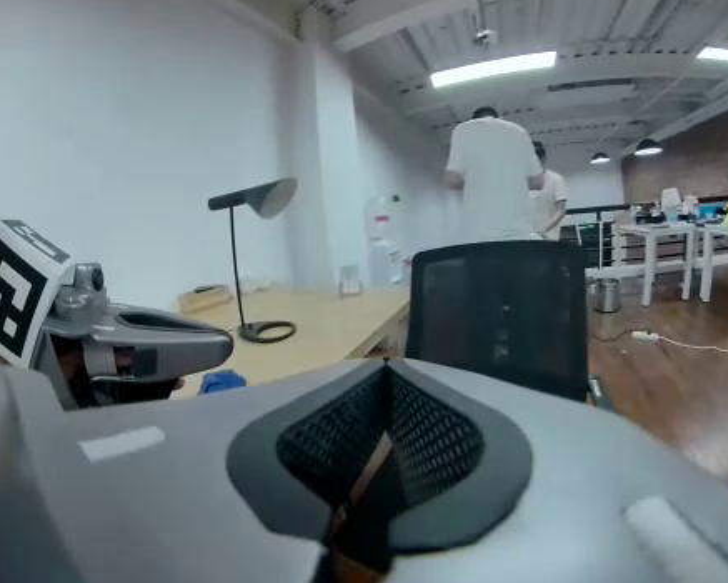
Prompt: In terms of distance from the camera, does point x=428, y=190 exceed point x=477, y=297? Write 1 for yes and 0 for no.
Response: 1

Prompt: So is point x=440, y=179 further from the camera than 2 m, would you say? Write 1 for yes and 0 for no.
Response: 1

Prompt: At what distance from the camera does point x=418, y=167 appear in m?
Response: The camera is separated from point x=418, y=167 by 3.94 m.

Prompt: Can you tell how far point x=532, y=383 is from the camera in m?
Response: Point x=532, y=383 sits 0.57 m from the camera.

Prompt: What distance is there between point x=290, y=90 and point x=320, y=189 in m?
Response: The 3D distance between point x=290, y=90 and point x=320, y=189 comes to 0.89 m.

Prompt: Depth estimate for point x=320, y=189, please. Answer in m.
Response: From the lens, point x=320, y=189 is about 1.70 m away.

Prompt: Say whether point x=290, y=90 is located less than 2.4 m from the camera that shot this. Write 1 for yes and 0 for no.
Response: 1

